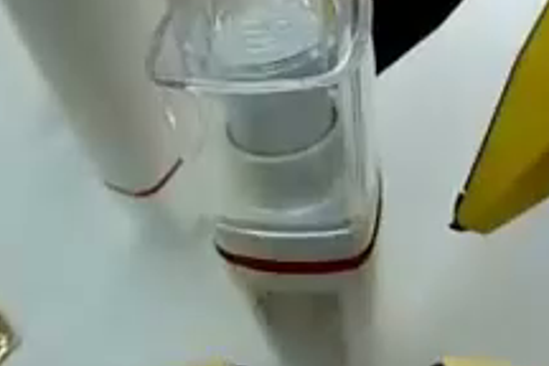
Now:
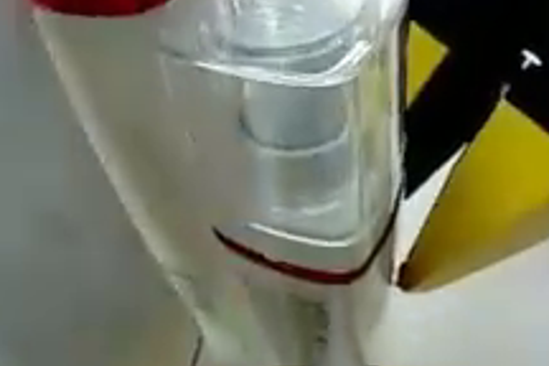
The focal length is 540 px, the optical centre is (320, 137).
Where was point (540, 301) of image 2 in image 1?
[470, 132]
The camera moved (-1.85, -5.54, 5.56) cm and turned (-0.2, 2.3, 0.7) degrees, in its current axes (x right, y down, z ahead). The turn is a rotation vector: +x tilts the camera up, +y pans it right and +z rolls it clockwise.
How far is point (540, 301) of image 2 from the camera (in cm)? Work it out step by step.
Match in image 1: (470, 132)
Lens distortion: too large to triangulate
Depth ~ 15.6 cm
